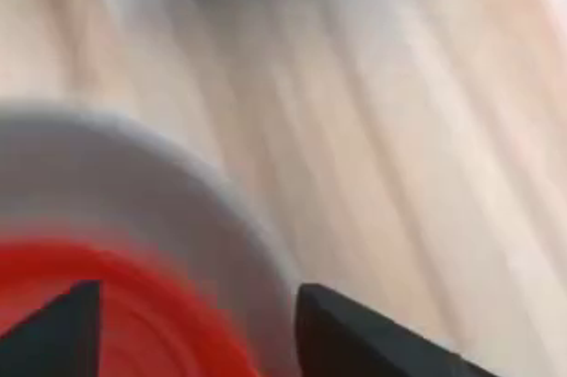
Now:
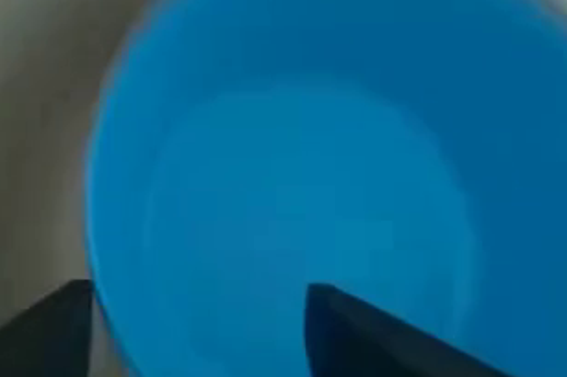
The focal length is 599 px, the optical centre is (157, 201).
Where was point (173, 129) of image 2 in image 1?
hidden
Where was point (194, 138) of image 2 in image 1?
hidden
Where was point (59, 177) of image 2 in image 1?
hidden
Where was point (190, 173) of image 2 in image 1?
out of view
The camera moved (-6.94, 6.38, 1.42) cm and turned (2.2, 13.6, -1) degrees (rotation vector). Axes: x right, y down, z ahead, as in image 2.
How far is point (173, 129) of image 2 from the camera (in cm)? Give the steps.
Same point in image 1: hidden, so can't triangulate
Depth by eye ≈ 13.3 cm
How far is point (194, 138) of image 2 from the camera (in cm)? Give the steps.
Same point in image 1: hidden, so can't triangulate
Depth by eye ≈ 13.5 cm
